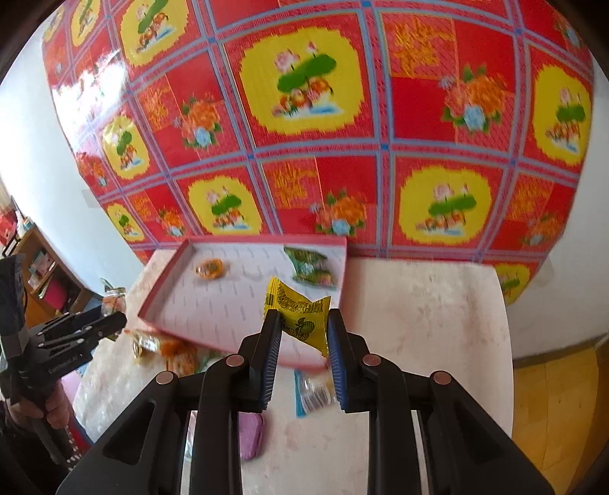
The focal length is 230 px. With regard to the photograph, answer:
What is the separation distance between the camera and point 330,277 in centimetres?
28.5

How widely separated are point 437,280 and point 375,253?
9.4cm

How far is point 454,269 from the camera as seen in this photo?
0.267 meters

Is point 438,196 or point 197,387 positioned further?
point 438,196

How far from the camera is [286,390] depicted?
20.9 centimetres

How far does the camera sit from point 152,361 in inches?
9.87

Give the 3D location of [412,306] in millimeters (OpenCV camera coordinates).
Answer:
(125, 60, 246)

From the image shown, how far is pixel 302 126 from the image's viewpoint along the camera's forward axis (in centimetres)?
20.9

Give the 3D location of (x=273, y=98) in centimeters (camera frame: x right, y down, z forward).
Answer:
(-3.1, -15.4, 19.1)

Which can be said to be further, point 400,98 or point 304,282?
point 304,282

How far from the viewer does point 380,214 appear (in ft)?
0.875

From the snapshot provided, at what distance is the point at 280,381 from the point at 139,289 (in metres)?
0.322

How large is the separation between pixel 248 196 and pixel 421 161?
213mm

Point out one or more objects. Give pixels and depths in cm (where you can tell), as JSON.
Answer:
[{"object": "purple sweet", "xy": [251, 437], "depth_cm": 16.3}, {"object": "green packet", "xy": [310, 266], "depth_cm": 27.9}, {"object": "orange wrapped sweet", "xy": [210, 268], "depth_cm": 33.2}, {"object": "tray", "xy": [160, 308], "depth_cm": 31.2}, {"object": "yellow lemon candy packet", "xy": [300, 316], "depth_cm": 11.8}, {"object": "clear blue-edged packet", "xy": [313, 392]}]

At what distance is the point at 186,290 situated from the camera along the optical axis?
33.1 centimetres

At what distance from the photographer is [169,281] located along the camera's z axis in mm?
340

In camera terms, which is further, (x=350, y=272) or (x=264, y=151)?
(x=350, y=272)

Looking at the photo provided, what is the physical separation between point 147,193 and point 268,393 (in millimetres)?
387
